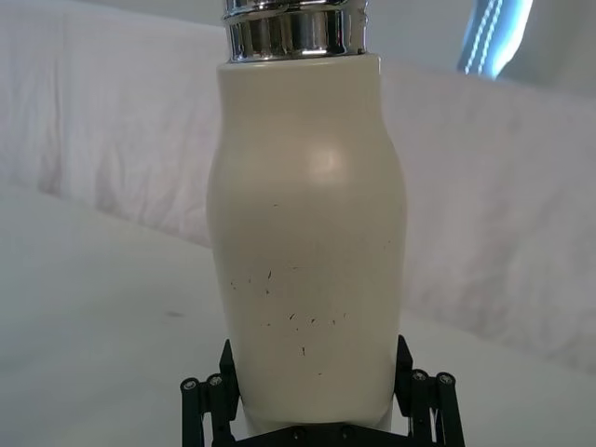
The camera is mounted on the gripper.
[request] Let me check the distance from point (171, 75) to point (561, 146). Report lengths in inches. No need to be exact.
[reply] Around 21 inches, point to point.
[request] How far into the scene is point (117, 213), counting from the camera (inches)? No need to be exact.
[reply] Looks like 25 inches.
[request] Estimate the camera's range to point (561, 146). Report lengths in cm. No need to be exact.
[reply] It's roughly 43 centimeters from the lens.
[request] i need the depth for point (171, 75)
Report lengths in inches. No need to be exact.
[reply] Roughly 21 inches.
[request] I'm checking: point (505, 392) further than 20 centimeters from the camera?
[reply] yes
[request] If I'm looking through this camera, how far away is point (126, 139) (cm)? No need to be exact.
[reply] Point (126, 139) sits about 60 centimeters away.
